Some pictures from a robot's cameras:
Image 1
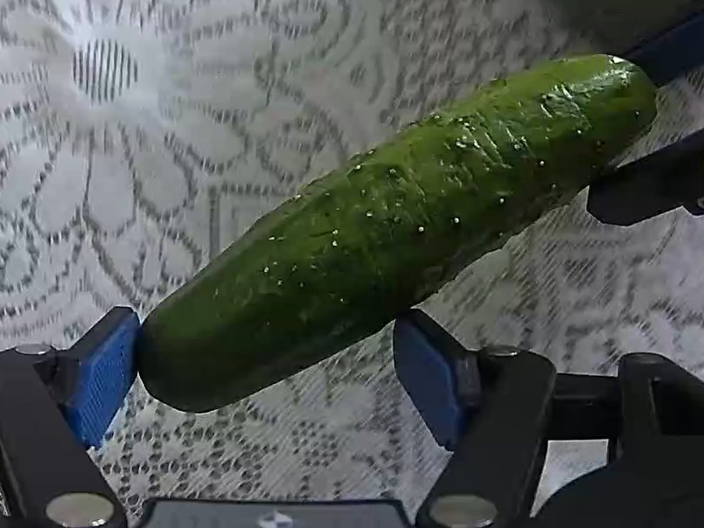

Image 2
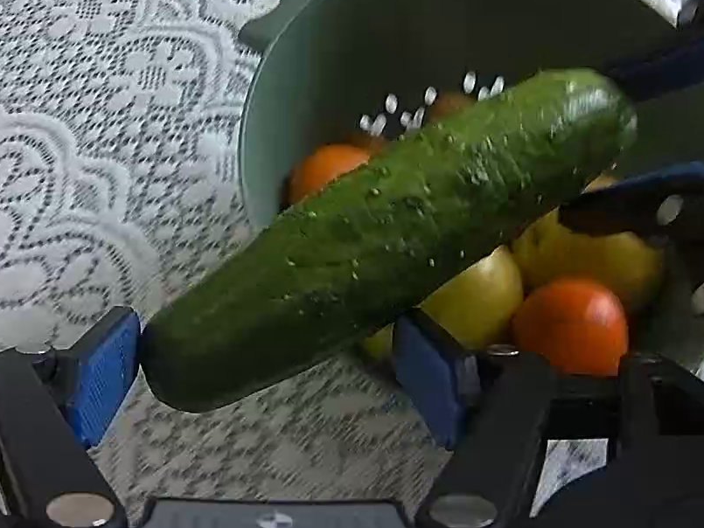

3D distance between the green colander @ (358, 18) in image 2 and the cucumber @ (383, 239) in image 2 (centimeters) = 15.1
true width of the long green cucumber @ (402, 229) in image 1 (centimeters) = 3.6
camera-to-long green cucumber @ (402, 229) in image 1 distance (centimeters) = 13.6
